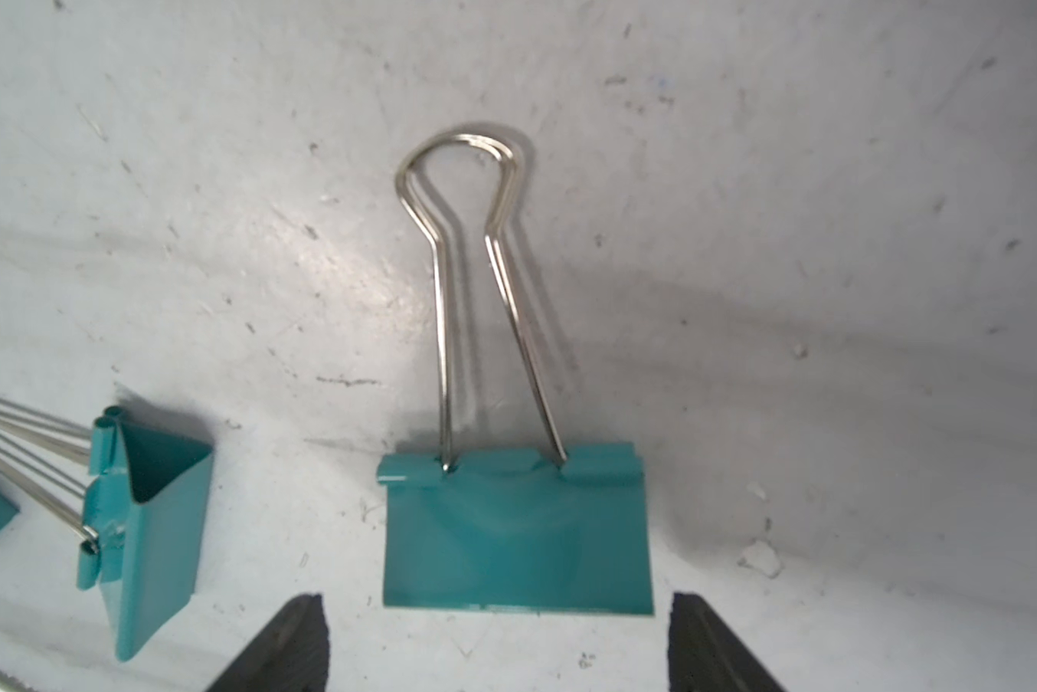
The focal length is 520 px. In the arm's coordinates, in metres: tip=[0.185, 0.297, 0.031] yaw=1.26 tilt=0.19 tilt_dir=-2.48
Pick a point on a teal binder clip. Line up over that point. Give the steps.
Teal binder clip: pixel (518, 529)
Where the gripper would land: (501, 621)
Gap right in the image ≈ 0.003 m
Gap up in the image ≈ 0.015 m
Image right, in the arm's axes = (cos(yaw), sin(yaw)) = (cos(1.26), sin(1.26)) = (0.306, 0.952)
Image up, in the arm's axes = (-sin(yaw), cos(yaw)) = (-0.952, 0.306)
Move = gap right * image right + gap up * image up = 0.003 * (0.306, 0.952) + 0.015 * (-0.952, 0.306) = (-0.013, 0.007) m
New position = tip + move = (0.185, 0.297) + (-0.013, 0.007) = (0.172, 0.304) m
Distance to move = sqrt((-0.013)^2 + 0.007^2) = 0.015 m
Lined up before the move (within 0.02 m)? 0.015 < 0.02, so yes
